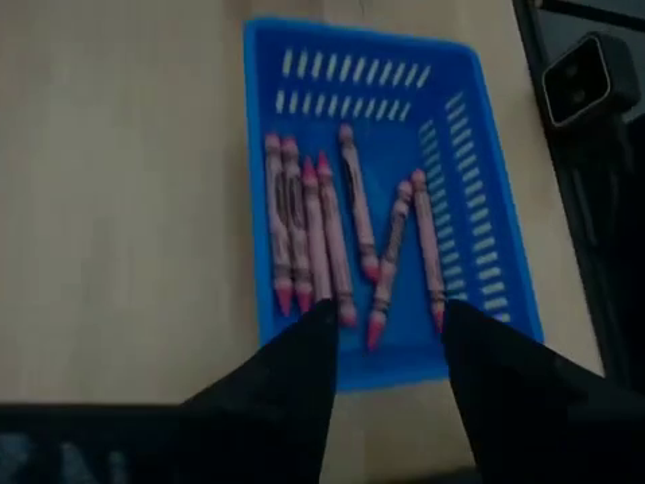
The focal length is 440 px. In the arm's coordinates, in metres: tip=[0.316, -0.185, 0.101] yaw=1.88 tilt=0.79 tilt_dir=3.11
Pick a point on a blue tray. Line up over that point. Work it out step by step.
Blue tray: pixel (397, 85)
Going straight down, the gripper lands at: (305, 366)
Gap right in the image: about 0.035 m
Gap up in the image: about 0.138 m
Image right, in the arm's axes = (cos(yaw), sin(yaw)) = (cos(1.88), sin(1.88)) = (-0.304, 0.953)
Image up, in the arm's axes = (-sin(yaw), cos(yaw)) = (-0.953, -0.304)
Move = gap right * image right + gap up * image up = 0.035 * (-0.304, 0.953) + 0.138 * (-0.953, -0.304) = (-0.142, -0.009) m
Goal = tip + move = (0.316, -0.185) + (-0.142, -0.009) = (0.174, -0.194) m
Distance to move = sqrt((-0.142)^2 + (-0.009)^2) = 0.142 m
Lined up to begin with (within 0.02 m)? 0.142 >= 0.02, so no
